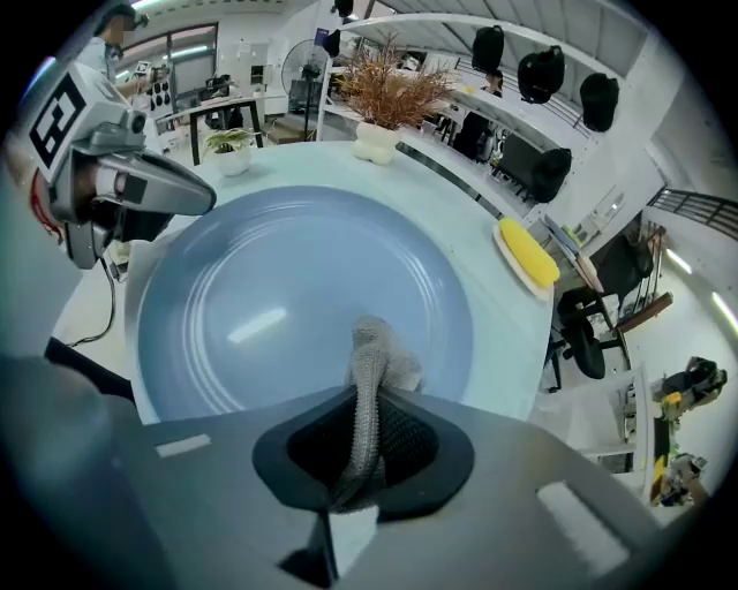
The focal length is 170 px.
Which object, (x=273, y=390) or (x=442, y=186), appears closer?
(x=273, y=390)

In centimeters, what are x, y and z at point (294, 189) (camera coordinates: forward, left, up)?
(16.0, 7.9, 11.6)

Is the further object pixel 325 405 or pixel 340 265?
pixel 340 265

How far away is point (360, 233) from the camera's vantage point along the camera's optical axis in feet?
0.606

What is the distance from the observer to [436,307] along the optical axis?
14.6 centimetres

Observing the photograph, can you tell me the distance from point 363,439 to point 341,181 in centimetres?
32.8

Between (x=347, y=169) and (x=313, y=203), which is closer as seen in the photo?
(x=313, y=203)

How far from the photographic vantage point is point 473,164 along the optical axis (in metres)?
0.946

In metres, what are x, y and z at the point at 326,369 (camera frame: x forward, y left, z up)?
(0.116, 0.029, -0.050)

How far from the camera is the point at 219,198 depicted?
0.595 ft

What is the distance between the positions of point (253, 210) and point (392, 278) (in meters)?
0.158

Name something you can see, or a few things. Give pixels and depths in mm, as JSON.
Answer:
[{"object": "plate", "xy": [288, 288], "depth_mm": 139}, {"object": "grey knitted cloth", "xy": [370, 353], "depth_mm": 111}]

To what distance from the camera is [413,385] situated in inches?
4.39

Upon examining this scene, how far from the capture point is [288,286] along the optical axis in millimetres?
141

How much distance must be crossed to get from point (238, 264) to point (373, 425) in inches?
6.55

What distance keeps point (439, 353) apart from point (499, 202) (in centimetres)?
94.5

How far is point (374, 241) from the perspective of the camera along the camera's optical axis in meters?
0.183

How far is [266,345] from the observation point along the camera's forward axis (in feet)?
0.370
